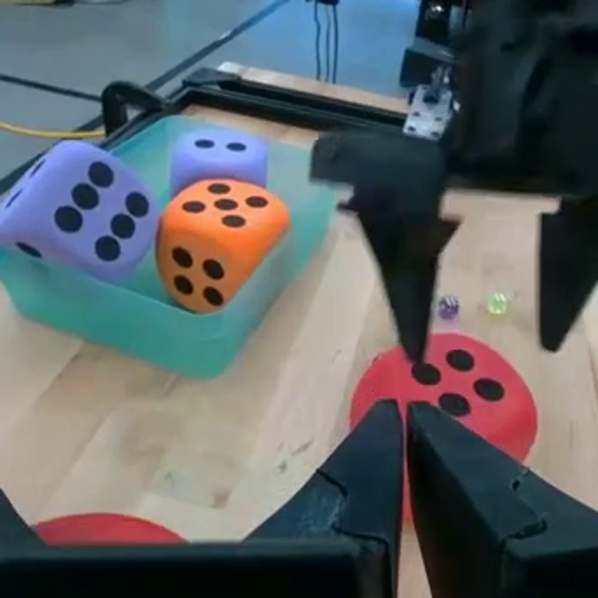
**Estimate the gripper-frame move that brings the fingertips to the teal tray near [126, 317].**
Left by 0.156 m; down by 0.067 m; forward by 0.247 m.

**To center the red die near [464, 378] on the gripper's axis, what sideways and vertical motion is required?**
Right by 0.050 m; down by 0.077 m.

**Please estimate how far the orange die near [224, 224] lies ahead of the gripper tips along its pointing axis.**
0.289 m.

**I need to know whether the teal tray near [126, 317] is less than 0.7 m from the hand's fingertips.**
Yes.

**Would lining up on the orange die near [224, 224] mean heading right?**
No.

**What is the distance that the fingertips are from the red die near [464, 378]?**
0.199 m.

